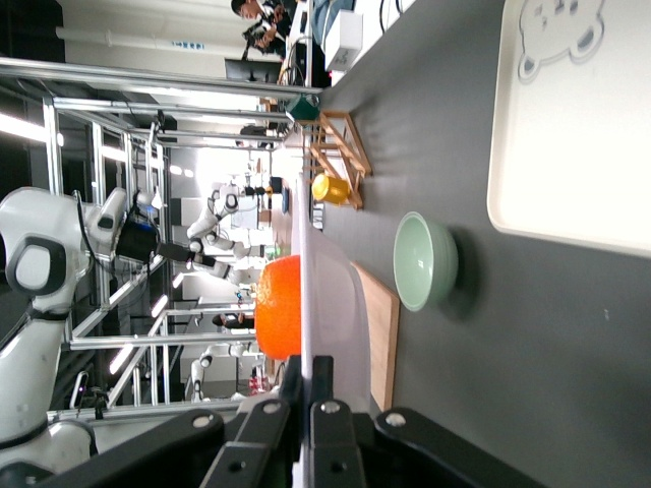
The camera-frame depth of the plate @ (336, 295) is nineteen centimetres.
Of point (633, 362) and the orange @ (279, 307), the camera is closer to the orange @ (279, 307).
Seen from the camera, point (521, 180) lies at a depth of forty-one centimetres.
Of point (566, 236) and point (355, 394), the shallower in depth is point (355, 394).
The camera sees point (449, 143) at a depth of fifty-six centimetres.
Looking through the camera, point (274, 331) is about twenty-one centimetres away.
